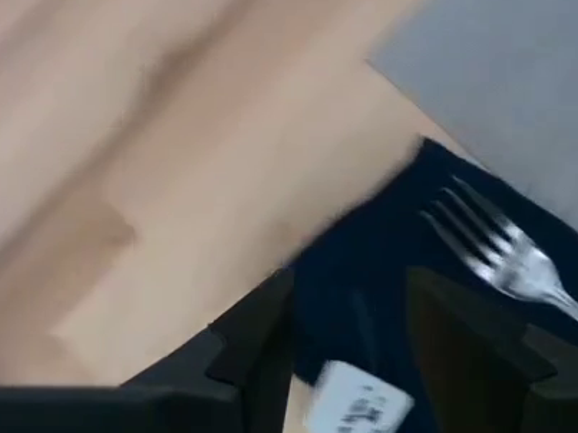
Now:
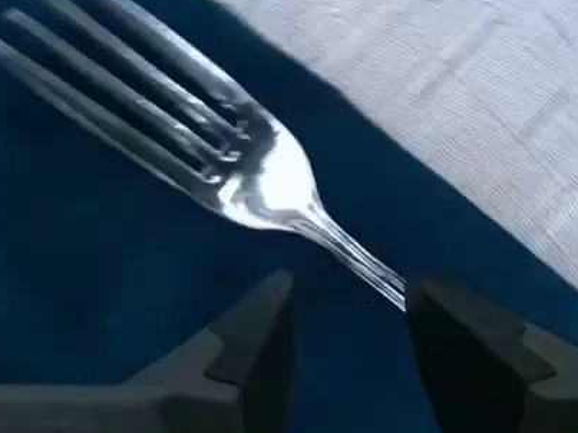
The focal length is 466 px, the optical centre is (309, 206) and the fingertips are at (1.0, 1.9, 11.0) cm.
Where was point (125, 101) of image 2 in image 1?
[470, 239]
